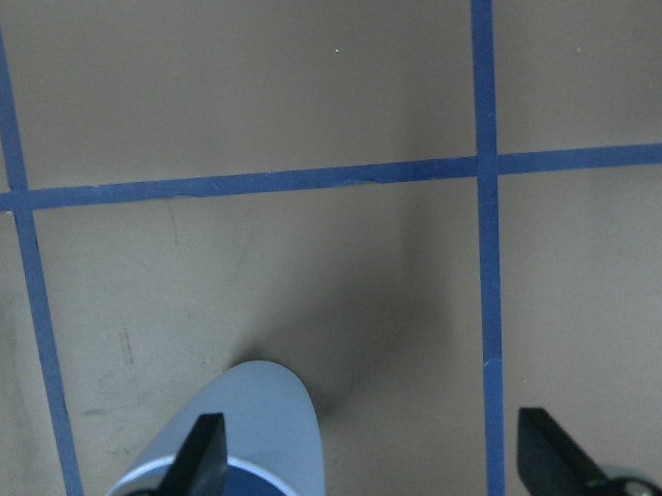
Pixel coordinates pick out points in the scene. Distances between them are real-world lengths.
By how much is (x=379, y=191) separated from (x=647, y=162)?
0.13 metres

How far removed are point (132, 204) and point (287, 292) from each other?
89 mm

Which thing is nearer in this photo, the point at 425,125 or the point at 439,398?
the point at 425,125

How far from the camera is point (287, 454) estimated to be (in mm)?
168

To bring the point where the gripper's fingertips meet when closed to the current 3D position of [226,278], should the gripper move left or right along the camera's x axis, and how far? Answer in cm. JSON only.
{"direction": "left", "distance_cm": 6.7}

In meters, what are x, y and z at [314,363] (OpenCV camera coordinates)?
(-0.010, 0.061, 0.253)

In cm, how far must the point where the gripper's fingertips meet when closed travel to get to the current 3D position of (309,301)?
9.5

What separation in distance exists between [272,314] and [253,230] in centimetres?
4.5

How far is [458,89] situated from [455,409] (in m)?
0.16

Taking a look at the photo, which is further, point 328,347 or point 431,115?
point 328,347

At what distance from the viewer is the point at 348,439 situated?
10.24 inches

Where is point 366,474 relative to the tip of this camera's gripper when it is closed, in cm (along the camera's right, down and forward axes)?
(0.7, 6.7, 10.3)

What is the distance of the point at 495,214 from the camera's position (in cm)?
23.7

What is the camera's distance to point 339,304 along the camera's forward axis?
247 millimetres

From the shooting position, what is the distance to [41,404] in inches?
10.33

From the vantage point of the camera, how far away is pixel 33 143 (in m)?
0.24

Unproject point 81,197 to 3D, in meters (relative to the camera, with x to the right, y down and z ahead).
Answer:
(-0.127, -0.025, 0.242)

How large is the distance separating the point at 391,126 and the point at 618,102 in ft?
0.35

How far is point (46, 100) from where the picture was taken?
233 mm

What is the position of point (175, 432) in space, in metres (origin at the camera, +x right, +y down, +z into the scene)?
(-0.058, 0.067, 0.175)

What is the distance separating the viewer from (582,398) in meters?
0.25

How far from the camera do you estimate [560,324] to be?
9.68 inches

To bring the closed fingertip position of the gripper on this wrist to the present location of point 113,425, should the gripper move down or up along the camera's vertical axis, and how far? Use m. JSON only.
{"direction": "down", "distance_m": 0.040}

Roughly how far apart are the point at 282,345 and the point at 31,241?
5.51 inches
